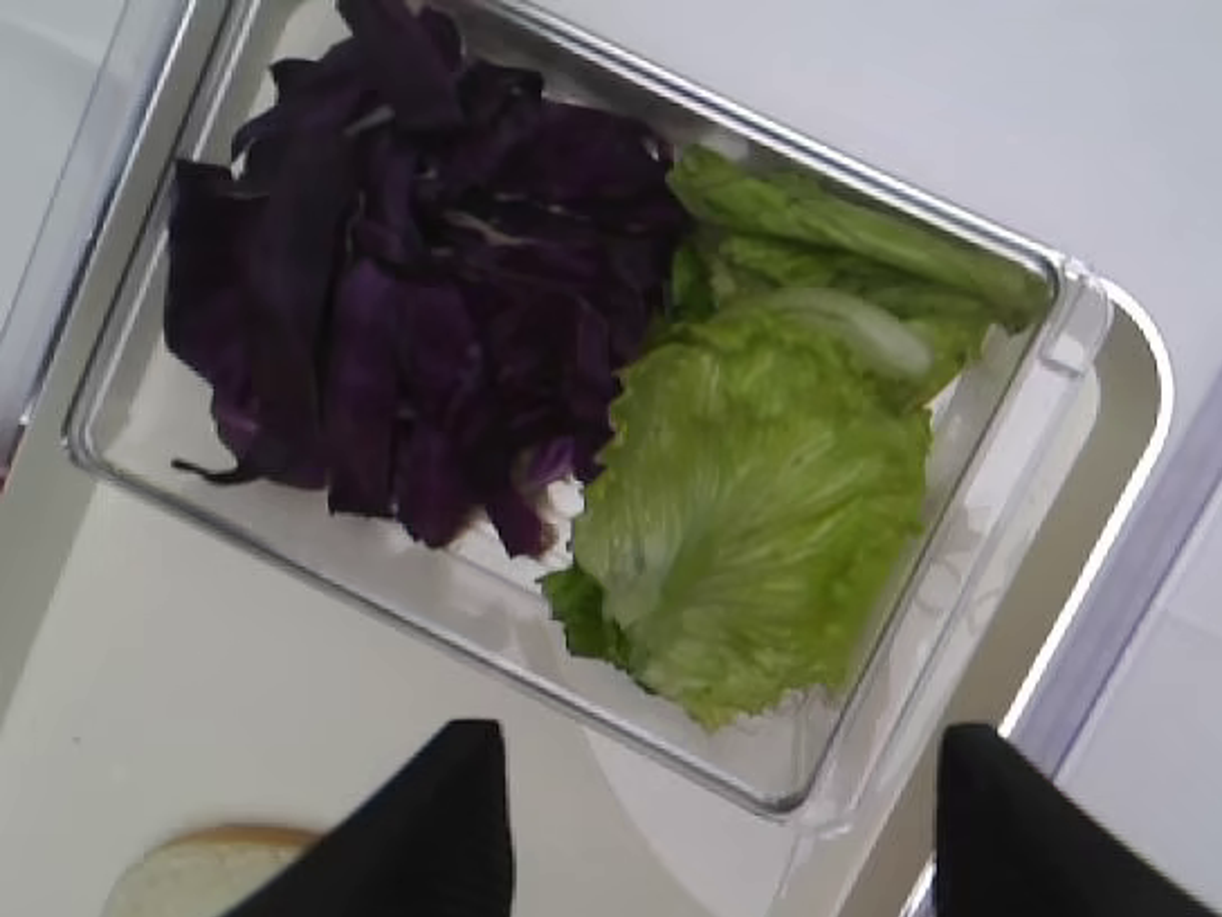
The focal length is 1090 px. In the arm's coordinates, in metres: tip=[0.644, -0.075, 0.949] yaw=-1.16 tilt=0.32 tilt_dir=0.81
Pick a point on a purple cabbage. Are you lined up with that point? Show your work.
Purple cabbage: at (416, 291)
Where the gripper would land: (795, 599)
Error right in the image ~ -0.084 m
Error up in the image ~ 0.069 m
Image right, in the arm's axes = (cos(yaw), sin(yaw)) = (cos(-1.16), sin(-1.16)) = (0.399, -0.917)
Image up, in the arm's axes = (-sin(yaw), cos(yaw)) = (0.917, 0.399)
Move = error right * image right + error up * image up = -0.084 * (0.399, -0.917) + 0.069 * (0.917, 0.399) = (0.030, 0.105) m
Target = tip + move = (0.644, -0.075) + (0.030, 0.105) = (0.674, 0.030) m
Length of the move = sqrt(0.030**2 + 0.105**2) = 0.109 m
Lined up (within 0.02 m)? 0.109 >= 0.02, so no
